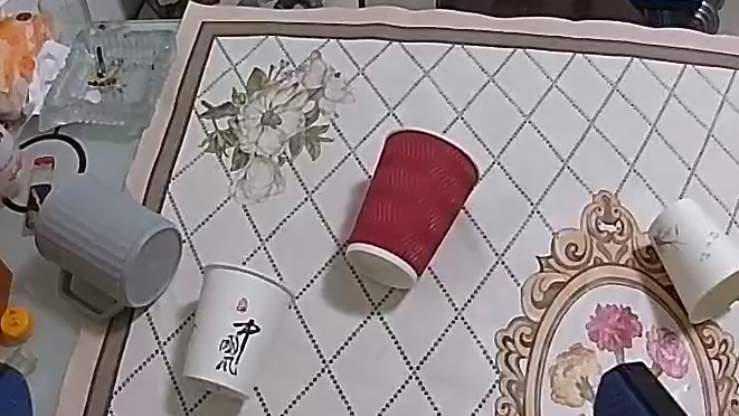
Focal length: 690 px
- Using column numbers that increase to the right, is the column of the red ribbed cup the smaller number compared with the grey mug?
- no
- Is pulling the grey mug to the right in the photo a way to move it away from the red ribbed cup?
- no
